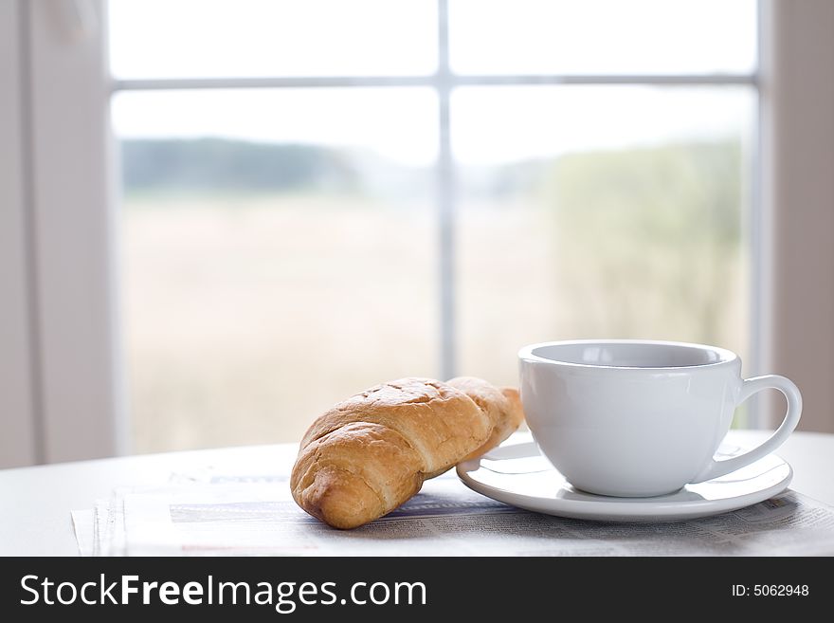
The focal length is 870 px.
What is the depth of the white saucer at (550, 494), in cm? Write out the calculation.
Edge pixels: (457, 473), (782, 492)
Physical size: about 21.0 cm
Size in pixels = sqrt((782 - 457)^2 + (492 - 473)^2) = 326 px
Depth = focal length * physical size / size in pixels = 870 * 21.0 / 326 = 56.0 cm
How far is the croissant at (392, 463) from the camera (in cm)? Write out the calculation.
Edge pixels: (308, 514), (511, 388)
Physical size: about 15.1 cm
Size in pixels = sqrt((511 - 308)^2 + (514 - 388)^2) = 239 px
Depth = focal length * physical size / size in pixels = 870 * 15.1 / 239 = 55.0 cm
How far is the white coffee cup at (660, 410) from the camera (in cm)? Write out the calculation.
Edge pixels: (523, 413), (801, 413)
Physical size: about 17.3 cm
Size in pixels = 801 - 523 = 278 px
Depth = focal length * physical size / size in pixels = 870 * 17.3 / 278 = 54.1 cm
